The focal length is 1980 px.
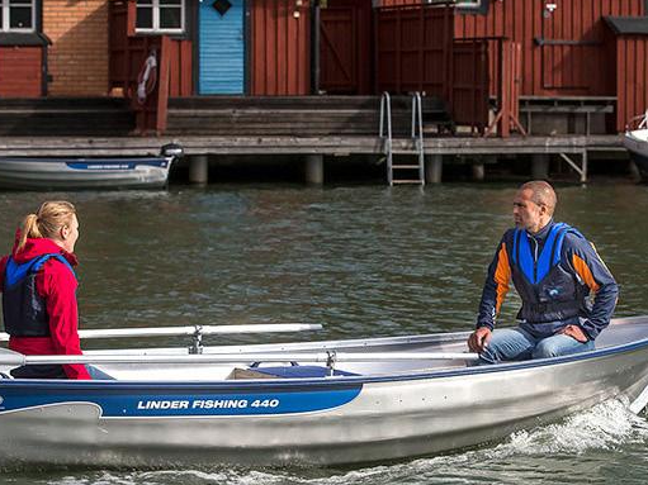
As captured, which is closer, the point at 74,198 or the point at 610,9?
the point at 74,198

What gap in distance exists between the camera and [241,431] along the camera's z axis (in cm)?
1157

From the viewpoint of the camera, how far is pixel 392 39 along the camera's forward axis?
120 feet

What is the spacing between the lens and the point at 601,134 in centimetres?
3740

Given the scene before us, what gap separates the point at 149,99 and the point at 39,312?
2194cm

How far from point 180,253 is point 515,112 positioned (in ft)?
41.0

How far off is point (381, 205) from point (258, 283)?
938 cm

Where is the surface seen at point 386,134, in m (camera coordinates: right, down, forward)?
(1.07, -1.86, 34.24)

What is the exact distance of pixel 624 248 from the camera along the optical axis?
23.8 meters

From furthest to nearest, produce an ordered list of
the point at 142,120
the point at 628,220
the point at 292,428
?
the point at 142,120 → the point at 628,220 → the point at 292,428

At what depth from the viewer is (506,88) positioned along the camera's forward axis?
33.7m

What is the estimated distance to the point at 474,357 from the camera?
12868 mm

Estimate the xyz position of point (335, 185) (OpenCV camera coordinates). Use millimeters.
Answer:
(194, -970, 33668)

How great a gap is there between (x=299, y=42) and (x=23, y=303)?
25.4 meters

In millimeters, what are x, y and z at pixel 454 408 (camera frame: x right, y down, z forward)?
(793, 1008, 12013)

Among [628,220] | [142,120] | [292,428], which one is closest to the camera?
[292,428]

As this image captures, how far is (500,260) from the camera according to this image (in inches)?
494

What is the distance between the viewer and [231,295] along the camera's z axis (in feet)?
63.8

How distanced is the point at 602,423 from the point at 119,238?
12531 mm

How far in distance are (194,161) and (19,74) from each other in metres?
3.50

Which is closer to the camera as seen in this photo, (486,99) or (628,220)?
(628,220)

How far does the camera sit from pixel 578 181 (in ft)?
114

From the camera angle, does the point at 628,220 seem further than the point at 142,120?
No
